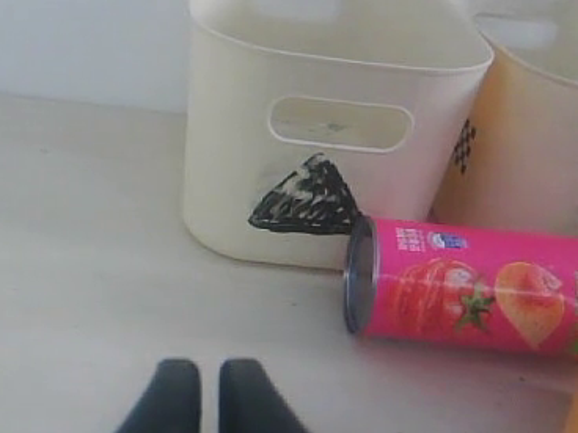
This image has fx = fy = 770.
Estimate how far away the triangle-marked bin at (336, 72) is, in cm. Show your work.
Actual span ≈ 15.5 cm
Edge pixels: (189, 98), (459, 127)
Span in pixels = √((459 − 189)² + (127 − 98)²) = 272 px
Depth = focal length × actual span / span in pixels = 770 × 15.5 / 272 = 43.9 cm
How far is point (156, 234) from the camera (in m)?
0.508
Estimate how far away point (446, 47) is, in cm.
51.9
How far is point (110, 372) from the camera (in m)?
0.393
